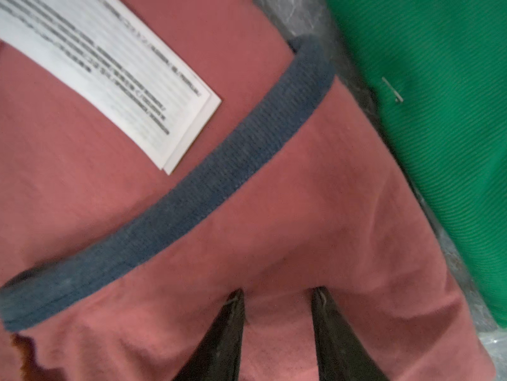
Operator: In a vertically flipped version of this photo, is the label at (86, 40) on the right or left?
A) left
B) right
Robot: A
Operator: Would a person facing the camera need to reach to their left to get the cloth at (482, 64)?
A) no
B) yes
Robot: B
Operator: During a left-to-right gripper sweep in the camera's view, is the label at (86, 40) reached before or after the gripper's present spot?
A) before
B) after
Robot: A
